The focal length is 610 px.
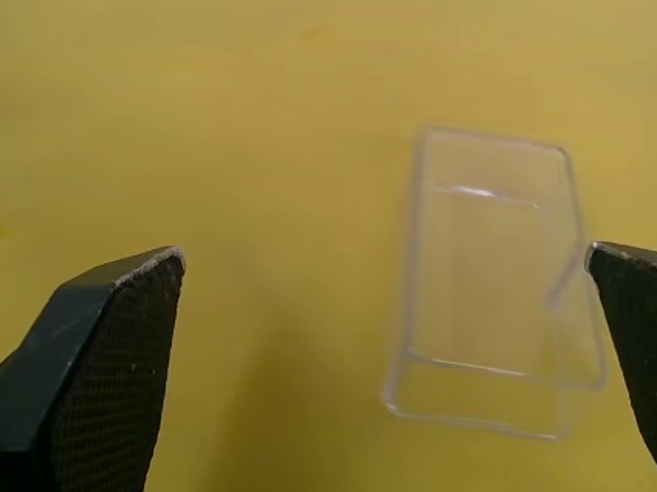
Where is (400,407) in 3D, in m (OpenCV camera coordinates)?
(0.013, 0.029, 0.112)

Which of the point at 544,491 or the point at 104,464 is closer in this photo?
the point at 104,464

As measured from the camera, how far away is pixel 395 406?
11.2 cm

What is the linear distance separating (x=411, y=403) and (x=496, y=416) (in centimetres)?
1.5

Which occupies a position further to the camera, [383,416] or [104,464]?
[383,416]

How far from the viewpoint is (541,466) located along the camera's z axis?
0.10 meters

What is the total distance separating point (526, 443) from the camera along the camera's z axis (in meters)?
0.10

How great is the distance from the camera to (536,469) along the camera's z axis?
10.2 cm

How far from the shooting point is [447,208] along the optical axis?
0.466 ft

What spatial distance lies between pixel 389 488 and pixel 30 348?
0.06 meters

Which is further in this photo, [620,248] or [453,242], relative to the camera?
[453,242]

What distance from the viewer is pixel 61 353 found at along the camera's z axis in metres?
0.07

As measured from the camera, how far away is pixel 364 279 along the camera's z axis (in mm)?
128

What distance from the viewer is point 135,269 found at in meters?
0.08

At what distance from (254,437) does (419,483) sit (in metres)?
0.03

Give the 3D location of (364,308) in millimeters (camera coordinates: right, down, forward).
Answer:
(7, 13, 124)

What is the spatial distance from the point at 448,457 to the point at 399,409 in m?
0.01

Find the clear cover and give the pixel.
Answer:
(496, 283)
